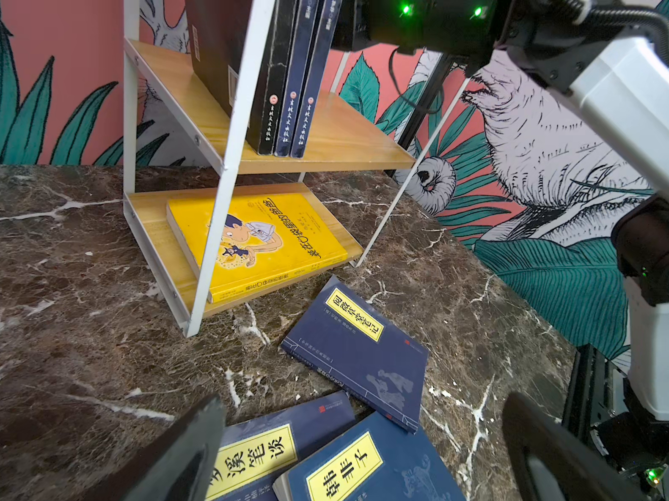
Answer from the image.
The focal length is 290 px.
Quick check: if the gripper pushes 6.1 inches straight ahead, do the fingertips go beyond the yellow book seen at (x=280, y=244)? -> No.
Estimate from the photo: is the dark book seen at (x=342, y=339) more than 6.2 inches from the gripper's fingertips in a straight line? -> Yes.
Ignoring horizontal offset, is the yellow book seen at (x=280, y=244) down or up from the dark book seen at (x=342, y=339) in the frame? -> Up.
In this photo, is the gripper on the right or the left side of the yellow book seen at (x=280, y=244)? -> Right.
